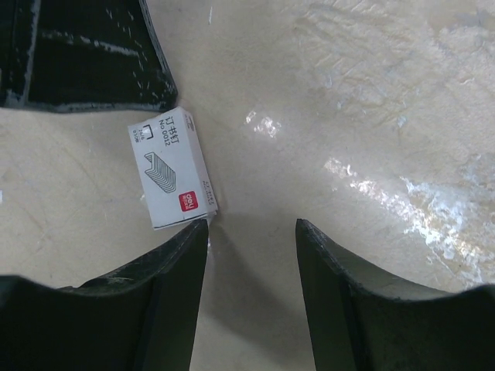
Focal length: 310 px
> What is the length of the small white box at its widest or tallest, whichever is longer (inches)? Digits only.
2.1
> is the small white box over 3 inches wide
No.
